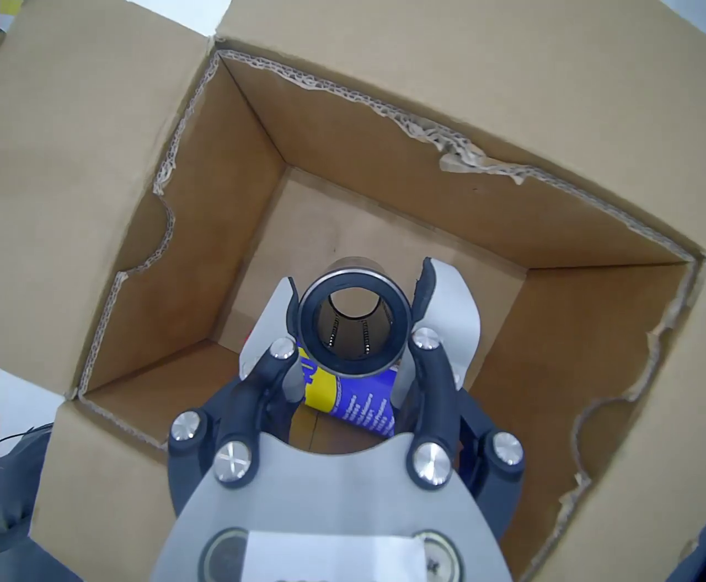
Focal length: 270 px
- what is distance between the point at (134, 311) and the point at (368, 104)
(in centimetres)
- The distance is about 19.4 cm.
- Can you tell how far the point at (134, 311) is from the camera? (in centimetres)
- 17.1 cm.
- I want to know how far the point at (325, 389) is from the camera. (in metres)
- Close to 0.231 m.
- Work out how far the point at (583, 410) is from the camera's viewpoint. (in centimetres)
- I'd say 15.8 cm.
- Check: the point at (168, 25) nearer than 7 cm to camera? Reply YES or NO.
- NO
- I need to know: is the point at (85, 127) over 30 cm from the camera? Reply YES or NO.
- NO
